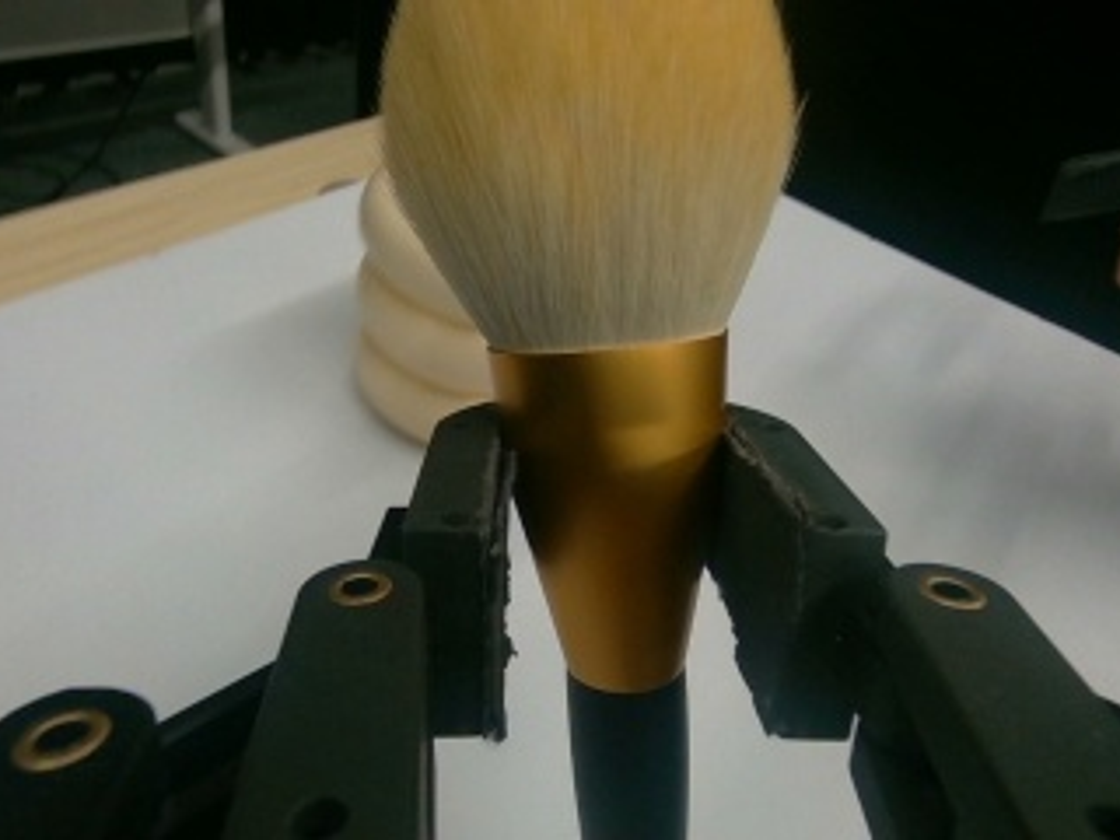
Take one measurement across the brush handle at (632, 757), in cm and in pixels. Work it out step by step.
Physical size ≈ 1.4 cm
Edge pixels: (575, 757), (687, 757)
Apparent size = 687 - 575 = 112 px
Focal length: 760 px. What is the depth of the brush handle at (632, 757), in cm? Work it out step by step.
Depth = focal length × physical size / apparent size = 760 × 1.4 / 112 = 9.5 cm
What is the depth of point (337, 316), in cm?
36.8
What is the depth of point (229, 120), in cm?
175.6
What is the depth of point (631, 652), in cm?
9.0
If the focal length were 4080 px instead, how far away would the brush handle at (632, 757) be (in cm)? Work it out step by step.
Depth = focal length × physical size / apparent size = 4080 × 1.4 / 112 = 51.0 cm
